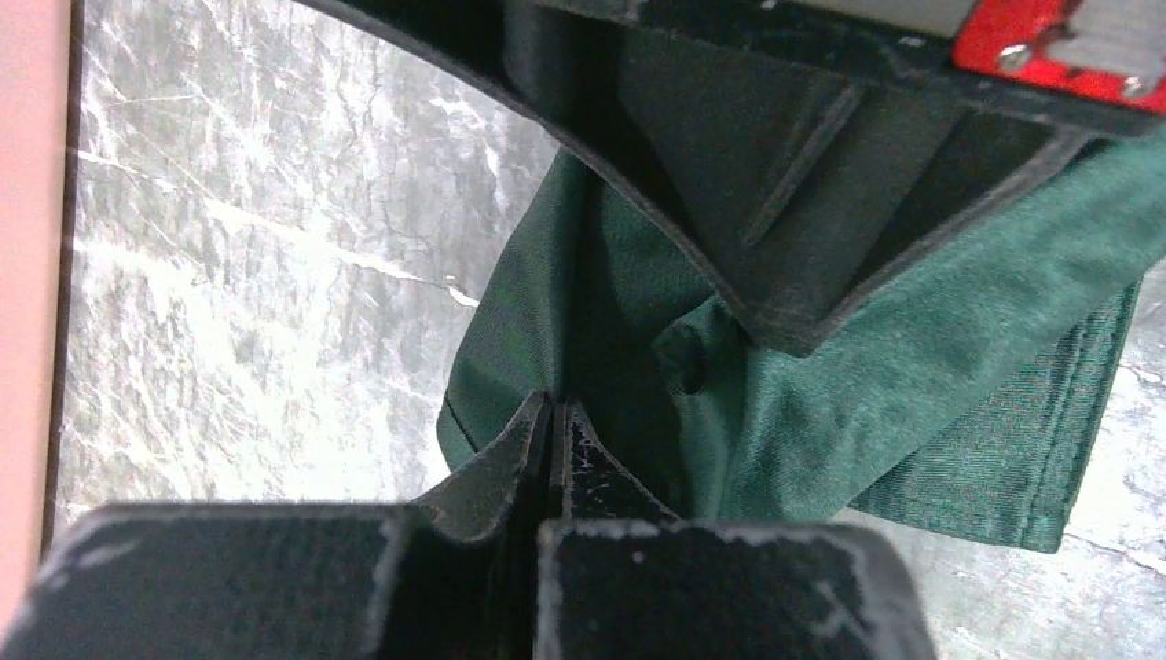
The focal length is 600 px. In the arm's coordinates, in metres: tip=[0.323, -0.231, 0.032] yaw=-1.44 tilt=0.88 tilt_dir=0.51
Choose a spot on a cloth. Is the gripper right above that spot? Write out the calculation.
Cloth: at (924, 425)
Going straight down, the gripper lands at: (586, 391)
Offset right in the picture ≈ 0.083 m
Offset up in the picture ≈ 0.000 m
Picture right, in the arm's axes = (cos(yaw), sin(yaw)) = (cos(-1.44), sin(-1.44)) = (0.130, -0.991)
Picture up, in the arm's axes = (-sin(yaw), cos(yaw)) = (0.991, 0.130)
Move = offset right * picture right + offset up * picture up = 0.083 * (0.130, -0.991) + 0.000 * (0.991, 0.130) = (0.011, -0.082) m
Target = tip + move = (0.323, -0.231) + (0.011, -0.082) = (0.334, -0.313) m
Distance to move = sqrt(0.011^2 + (-0.082)^2) = 0.083 m
Lined up (within 0.02 m)? 0.083 >= 0.02, so no
